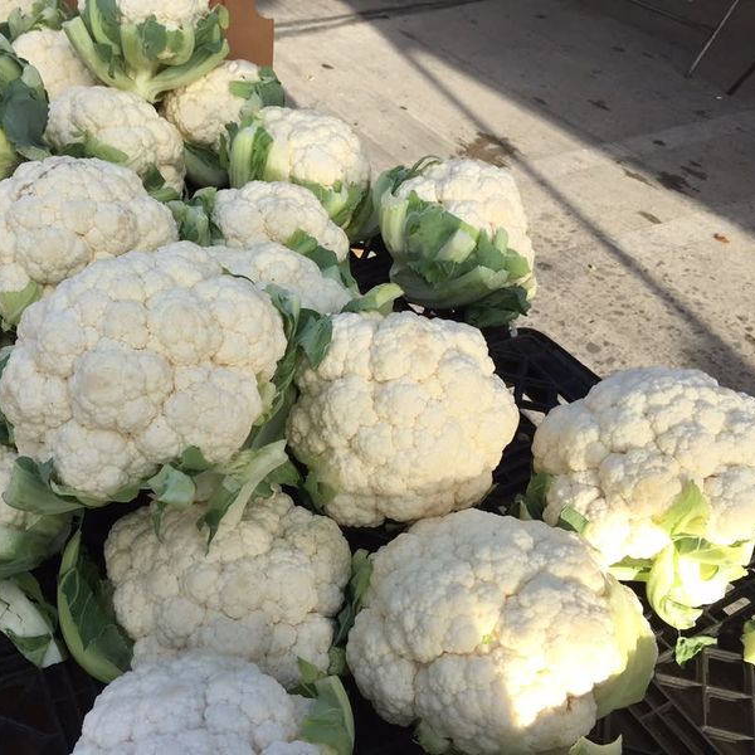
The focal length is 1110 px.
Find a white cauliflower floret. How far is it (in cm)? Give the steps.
Pixel: (141, 368)
Endpoints: (13, 423), (274, 310)
Size in the image = √((274 − 13)² + (423 − 310)²) = 284 px
True size ≈ 17.5 cm
Distance from the camera = focal length × true size / size in the image = 1110 × 17.5 / 284 = 68.4 cm
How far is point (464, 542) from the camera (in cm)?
71.2
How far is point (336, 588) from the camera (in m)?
0.739
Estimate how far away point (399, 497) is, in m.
0.753
